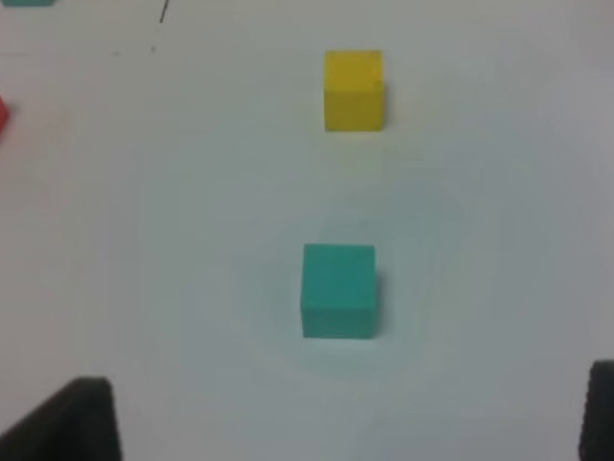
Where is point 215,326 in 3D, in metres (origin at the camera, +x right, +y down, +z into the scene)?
(-0.053, 0.056, 0.386)

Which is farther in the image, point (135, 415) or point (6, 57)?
point (6, 57)

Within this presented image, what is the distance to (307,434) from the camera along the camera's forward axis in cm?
34.8

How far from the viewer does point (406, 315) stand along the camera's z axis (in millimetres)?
386

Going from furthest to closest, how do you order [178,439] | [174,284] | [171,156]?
[171,156]
[174,284]
[178,439]

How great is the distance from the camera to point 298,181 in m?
0.45

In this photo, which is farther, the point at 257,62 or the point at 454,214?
the point at 257,62

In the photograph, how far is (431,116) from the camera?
479 millimetres

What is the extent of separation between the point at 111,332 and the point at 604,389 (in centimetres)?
32.3

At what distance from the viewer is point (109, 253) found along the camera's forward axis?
41.9 centimetres

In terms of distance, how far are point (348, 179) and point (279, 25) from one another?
0.17 metres

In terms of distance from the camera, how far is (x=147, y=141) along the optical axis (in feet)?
1.55

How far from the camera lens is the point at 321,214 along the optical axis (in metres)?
0.43

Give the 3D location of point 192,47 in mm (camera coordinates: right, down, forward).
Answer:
(-91, -144, 532)

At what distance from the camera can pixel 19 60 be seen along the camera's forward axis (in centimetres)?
52.8

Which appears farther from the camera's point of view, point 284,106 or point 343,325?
point 284,106

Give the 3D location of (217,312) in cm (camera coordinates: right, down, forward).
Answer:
(-5.3, 4.8, 39.2)

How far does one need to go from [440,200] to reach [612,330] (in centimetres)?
12.8

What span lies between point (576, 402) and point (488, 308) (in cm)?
6.8

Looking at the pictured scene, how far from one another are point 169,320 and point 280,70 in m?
0.22

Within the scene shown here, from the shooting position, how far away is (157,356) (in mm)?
377

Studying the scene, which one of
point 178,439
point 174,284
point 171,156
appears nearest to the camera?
point 178,439

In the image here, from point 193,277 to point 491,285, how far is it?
180 mm
